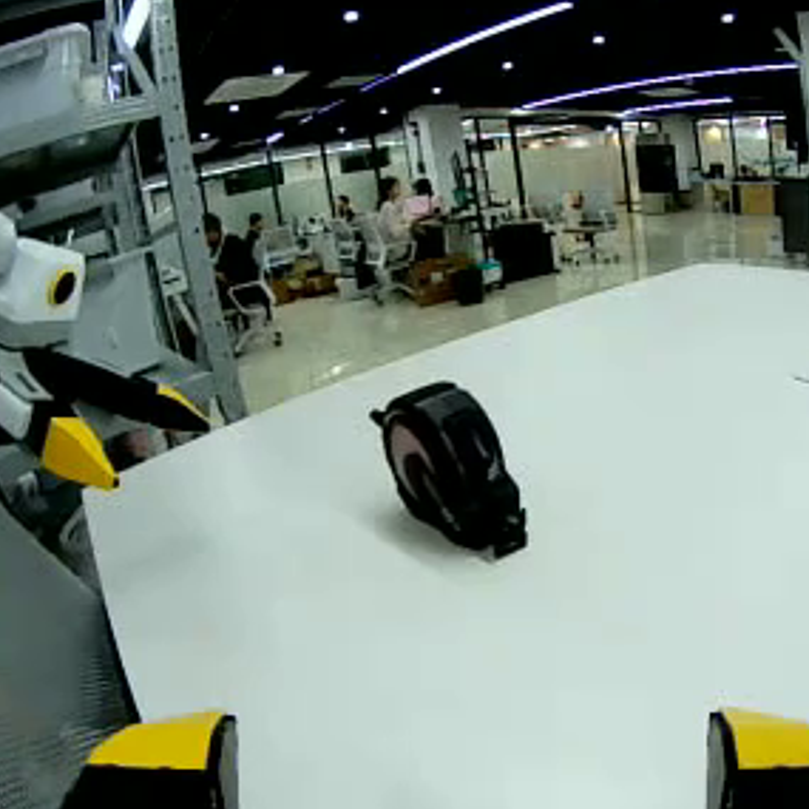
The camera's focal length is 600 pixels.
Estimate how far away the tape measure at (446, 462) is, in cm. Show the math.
Physical size ≈ 10.0 cm
Edge pixels: (418, 390), (482, 551)
Apparent size = √((482 − 418)² + (551 − 390)²) = 173 px
Depth = focal length × physical size ÷ apparent size = 600 × 10.0 ÷ 173 = 34.7 cm
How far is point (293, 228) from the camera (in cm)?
546.8
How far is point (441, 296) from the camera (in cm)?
491.9
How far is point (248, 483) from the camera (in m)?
0.486
